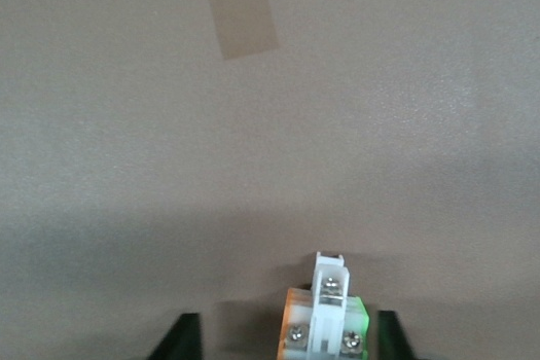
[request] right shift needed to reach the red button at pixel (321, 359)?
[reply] yes
